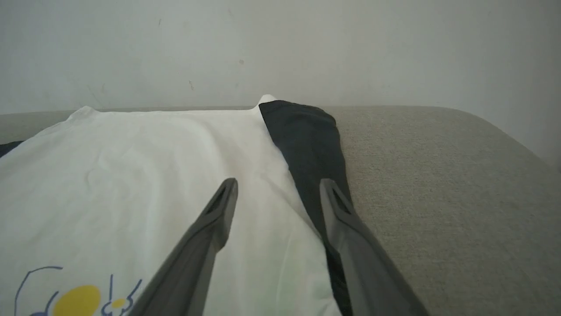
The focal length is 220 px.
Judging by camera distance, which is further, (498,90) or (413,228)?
(498,90)

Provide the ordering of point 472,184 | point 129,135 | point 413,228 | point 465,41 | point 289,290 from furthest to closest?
point 465,41
point 129,135
point 472,184
point 413,228
point 289,290

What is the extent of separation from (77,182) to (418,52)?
569 millimetres

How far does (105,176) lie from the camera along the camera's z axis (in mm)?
204

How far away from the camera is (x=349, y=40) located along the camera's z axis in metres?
0.418

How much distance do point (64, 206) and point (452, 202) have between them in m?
0.331

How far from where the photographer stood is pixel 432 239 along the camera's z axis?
15.4cm

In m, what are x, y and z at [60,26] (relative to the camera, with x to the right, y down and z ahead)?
(-0.467, -0.276, 0.433)

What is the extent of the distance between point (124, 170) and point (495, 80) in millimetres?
682

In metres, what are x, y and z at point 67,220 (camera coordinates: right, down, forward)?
(-0.168, 0.051, 0.165)

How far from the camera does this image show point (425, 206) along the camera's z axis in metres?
0.179

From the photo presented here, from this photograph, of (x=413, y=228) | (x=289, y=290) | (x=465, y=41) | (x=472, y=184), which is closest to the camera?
(x=289, y=290)

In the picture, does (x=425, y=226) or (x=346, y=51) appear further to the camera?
(x=346, y=51)

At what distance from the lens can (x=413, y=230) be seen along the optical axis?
16.0 centimetres

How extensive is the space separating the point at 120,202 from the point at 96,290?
7.0cm

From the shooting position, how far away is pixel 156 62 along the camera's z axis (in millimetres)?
470

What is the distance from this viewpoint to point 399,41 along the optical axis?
41.2 centimetres

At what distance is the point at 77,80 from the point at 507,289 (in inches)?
31.14

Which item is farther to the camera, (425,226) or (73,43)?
(73,43)

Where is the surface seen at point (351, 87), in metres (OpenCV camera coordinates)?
(0.160, -0.153, 0.475)

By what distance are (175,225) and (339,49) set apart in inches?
16.81

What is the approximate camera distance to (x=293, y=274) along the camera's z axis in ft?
0.429

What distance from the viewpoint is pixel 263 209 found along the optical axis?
16.8cm
